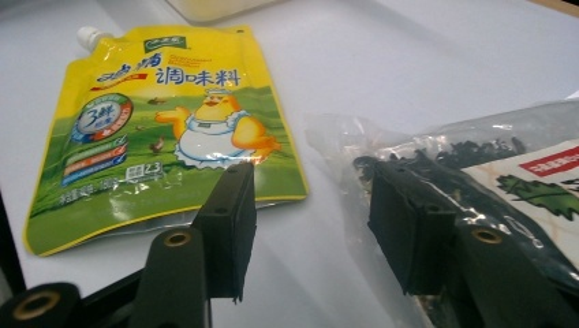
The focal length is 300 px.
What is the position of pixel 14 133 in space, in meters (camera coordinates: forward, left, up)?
(0.200, 0.186, 0.021)

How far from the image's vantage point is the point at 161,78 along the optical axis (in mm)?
207

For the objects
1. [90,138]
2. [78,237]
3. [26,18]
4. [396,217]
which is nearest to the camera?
[396,217]

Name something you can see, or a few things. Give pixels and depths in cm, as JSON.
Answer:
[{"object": "yellow spouted pouch", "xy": [156, 137], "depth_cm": 17.0}]

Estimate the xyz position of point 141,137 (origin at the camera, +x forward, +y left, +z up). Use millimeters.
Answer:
(170, 85, 15)

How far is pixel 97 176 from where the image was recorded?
0.504ft

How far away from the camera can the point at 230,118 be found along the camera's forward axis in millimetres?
186

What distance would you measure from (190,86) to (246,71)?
45 millimetres

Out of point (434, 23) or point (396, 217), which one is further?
point (434, 23)

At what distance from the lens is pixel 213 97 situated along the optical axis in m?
0.202

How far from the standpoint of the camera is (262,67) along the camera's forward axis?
0.775 ft

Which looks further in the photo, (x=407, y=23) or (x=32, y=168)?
(x=407, y=23)

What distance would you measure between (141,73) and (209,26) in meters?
0.106

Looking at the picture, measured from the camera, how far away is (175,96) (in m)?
0.199

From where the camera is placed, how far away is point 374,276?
0.477 feet

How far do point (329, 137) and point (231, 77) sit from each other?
8.7cm

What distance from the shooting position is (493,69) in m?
0.254

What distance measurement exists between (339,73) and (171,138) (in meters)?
0.146
